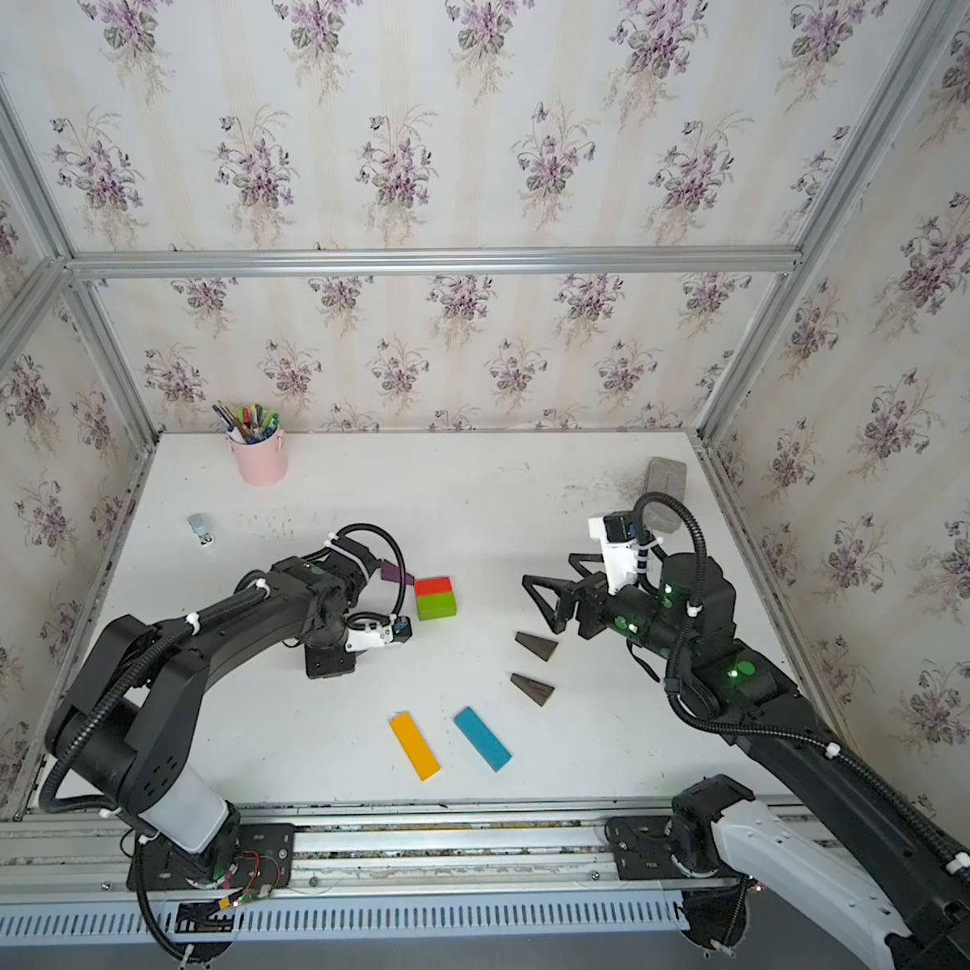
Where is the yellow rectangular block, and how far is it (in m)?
(411, 740), 0.837 m
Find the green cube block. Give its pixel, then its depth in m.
(432, 607), 0.954 m
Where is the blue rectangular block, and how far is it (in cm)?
(488, 748), 82.7 cm
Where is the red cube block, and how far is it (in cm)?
(428, 587), 97.1 cm
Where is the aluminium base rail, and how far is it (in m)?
(350, 845), 0.754 m
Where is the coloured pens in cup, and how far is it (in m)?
(252, 425), 1.072 m
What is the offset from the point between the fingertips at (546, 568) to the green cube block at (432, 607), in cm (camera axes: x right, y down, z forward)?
-14.2, 8.8, 19.1
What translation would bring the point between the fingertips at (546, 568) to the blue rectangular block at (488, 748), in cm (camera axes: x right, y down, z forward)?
-6.6, 26.1, 6.3
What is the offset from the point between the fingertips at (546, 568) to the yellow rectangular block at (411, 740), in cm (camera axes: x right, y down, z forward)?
-17.4, 25.4, 7.3
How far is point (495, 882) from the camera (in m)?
0.73
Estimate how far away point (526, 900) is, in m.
0.72
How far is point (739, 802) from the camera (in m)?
0.65
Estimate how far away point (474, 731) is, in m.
0.84
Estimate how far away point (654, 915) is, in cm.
71.1
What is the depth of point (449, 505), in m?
1.11
